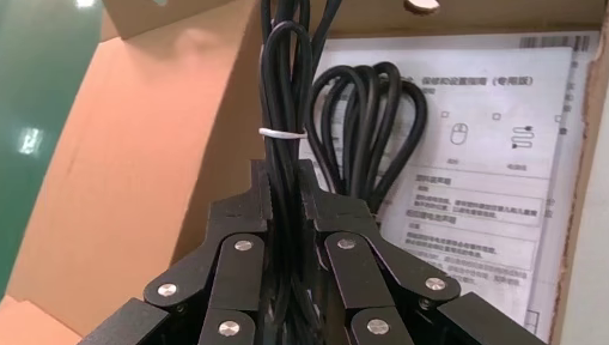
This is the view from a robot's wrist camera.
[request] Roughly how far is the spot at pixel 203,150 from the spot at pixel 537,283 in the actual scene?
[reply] 0.180 m
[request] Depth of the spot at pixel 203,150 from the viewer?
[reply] 0.296 m
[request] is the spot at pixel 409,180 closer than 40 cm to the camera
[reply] Yep
